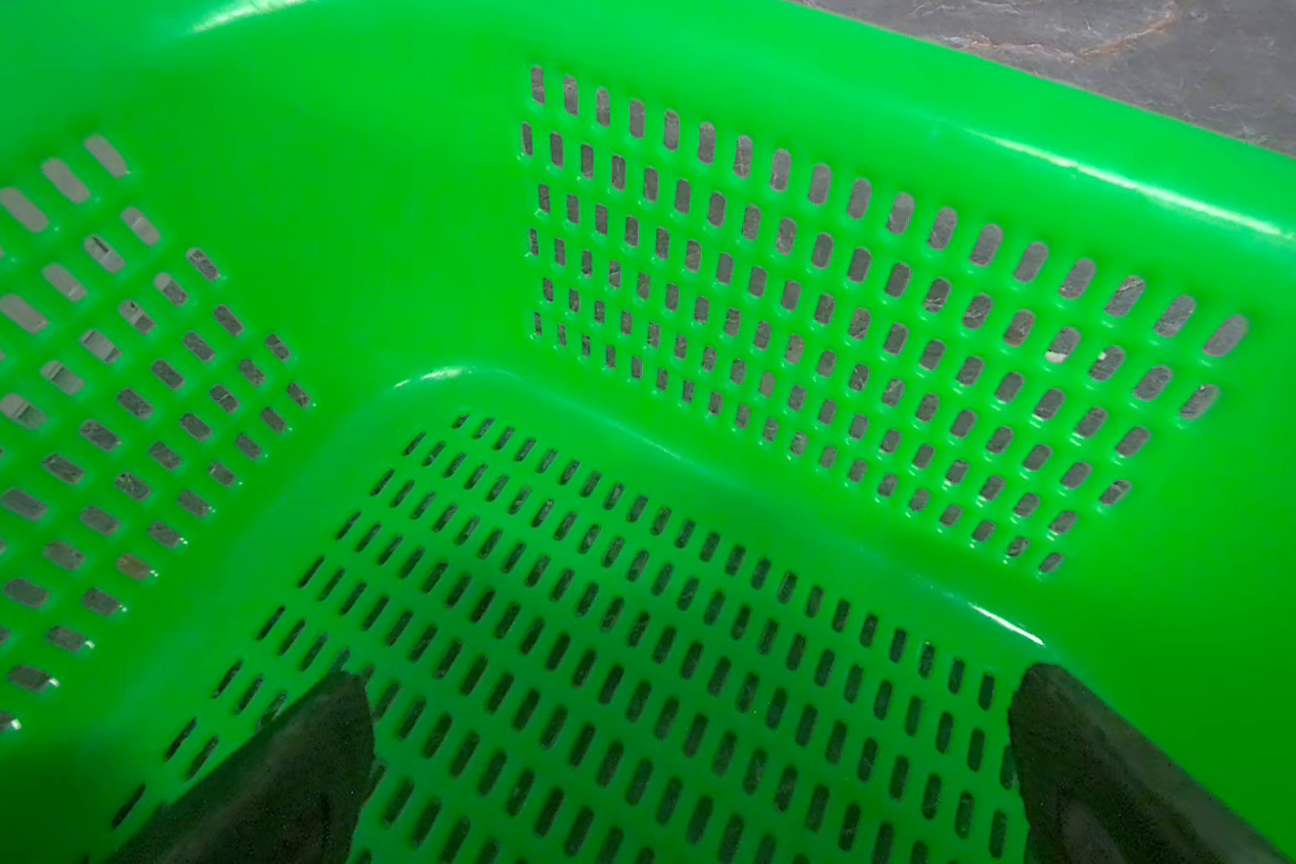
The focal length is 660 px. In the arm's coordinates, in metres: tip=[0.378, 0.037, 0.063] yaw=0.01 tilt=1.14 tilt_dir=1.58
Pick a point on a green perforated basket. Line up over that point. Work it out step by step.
Green perforated basket: at (482, 315)
Where the gripper would land: (685, 779)
Gap right in the picture ≈ -0.054 m
Gap up in the picture ≈ 0.096 m
Picture right, in the arm's axes = (cos(yaw), sin(yaw)) = (cos(0.01), sin(0.01)) = (1.000, 0.010)
Picture up, in the arm's axes = (-sin(yaw), cos(yaw)) = (-0.010, 1.000)
Move = gap right × picture right + gap up × picture up = -0.054 × (1.000, 0.010) + 0.096 × (-0.010, 1.000) = (-0.055, 0.095) m
Target = tip + move = (0.378, 0.037) + (-0.055, 0.095) = (0.323, 0.132) m
Length of the move = √((-0.055)² + 0.095²) = 0.110 m
Already lined up (within 0.02 m)? 0.110 ≥ 0.02, so no
